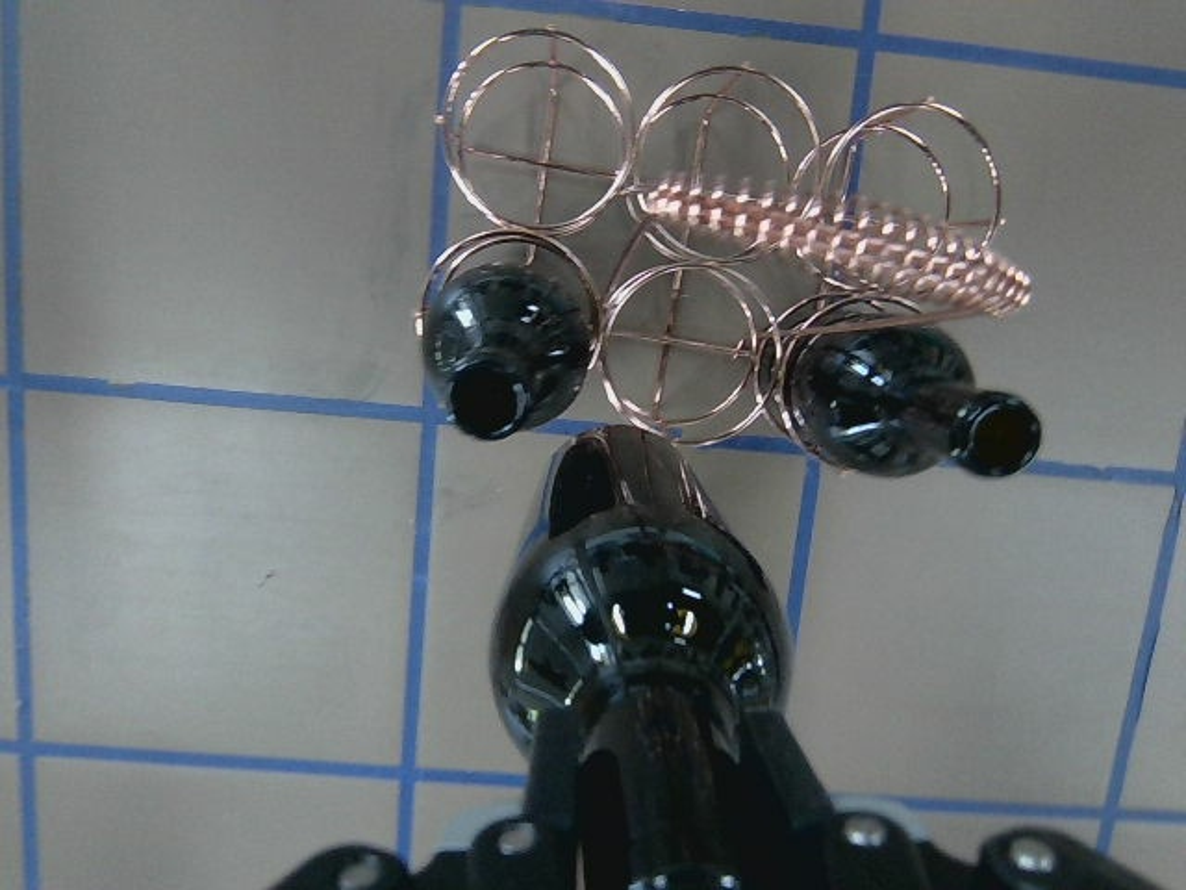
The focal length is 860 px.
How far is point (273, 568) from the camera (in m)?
0.529
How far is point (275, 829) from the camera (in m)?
0.563
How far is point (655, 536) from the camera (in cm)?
19.7
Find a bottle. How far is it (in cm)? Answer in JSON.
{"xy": [495, 369], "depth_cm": 25.9}
